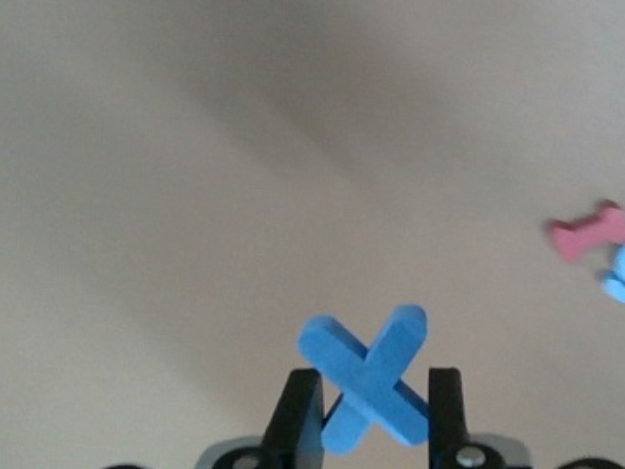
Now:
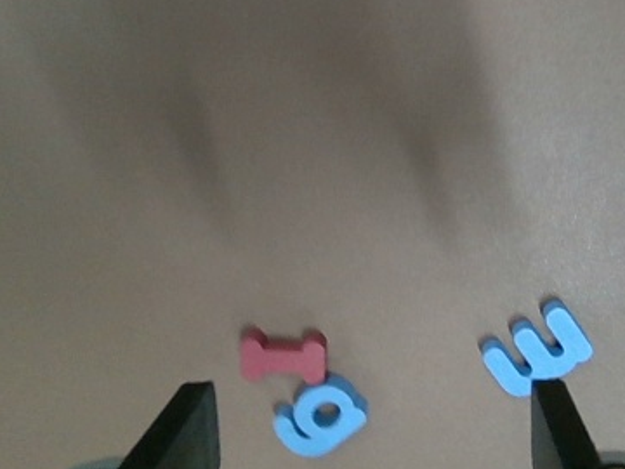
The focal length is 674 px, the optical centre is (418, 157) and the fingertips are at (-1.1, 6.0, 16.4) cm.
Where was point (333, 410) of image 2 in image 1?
out of view
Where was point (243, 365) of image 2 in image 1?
[560, 252]
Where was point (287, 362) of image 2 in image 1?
[595, 234]
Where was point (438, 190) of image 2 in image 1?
out of view
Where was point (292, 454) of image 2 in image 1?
out of view
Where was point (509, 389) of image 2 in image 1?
out of view
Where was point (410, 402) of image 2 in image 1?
out of view
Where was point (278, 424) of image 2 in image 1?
[609, 287]
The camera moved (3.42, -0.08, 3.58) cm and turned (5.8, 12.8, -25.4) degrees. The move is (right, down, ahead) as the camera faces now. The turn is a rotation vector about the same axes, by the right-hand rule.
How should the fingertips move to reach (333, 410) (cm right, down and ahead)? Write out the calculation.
Same point in image 1: out of view, so can't triangulate
Depth: about 26.0 cm
Right of the camera = (x - centre x) * depth / focal length = (333 - 418) * 26.0 / 674 = -3.3 cm
Down from the camera = (y - centre y) * depth / focal length = (410 - 157) * 26.0 / 674 = 9.8 cm
From the fingertips = (right, down, depth) - fingertips = (-3.3, 9.8, 26.0) - (-1.1, 6.0, 16.4) = (-2.2, 3.8, 9.6) cm
Is that point where the fingertips would close? no
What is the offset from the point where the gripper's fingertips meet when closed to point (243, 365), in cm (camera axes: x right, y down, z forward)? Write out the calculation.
Same point in image 1: (560, 252)
Lens distortion: small
Corrected for the turn = (560, 252) rotated by (-5.8, -12.8, 25.4) degrees = (344, 339)
Shift in x = 344 - 243 = 101 px
Pixels from centre = 344 - 418 = -74 px
Depth = (focal length * move right - pixels from centre * move ahead) / shift = (674 * 3.42 - (-74) * 3.58) / 101 = (2305.08 - (-264.92)) / 101 = 2570 / 101 = 25.4 cm
Right of the camera = (x - centre x) * depth / focal length = (243 - 418) * 25.4 / 674 = -6.6 cm
Down from the camera = (y - centre y) * depth / focal length = (365 - 157) * 25.4 / 674 = 7.8 cm
From the fingertips = (right, down, depth) - fingertips = (-6.6, 7.8, 25.4) - (-1.1, 6.0, 16.4) = (-5.5, 1.8, 9.0) cm
Is that point where the fingertips would close? no
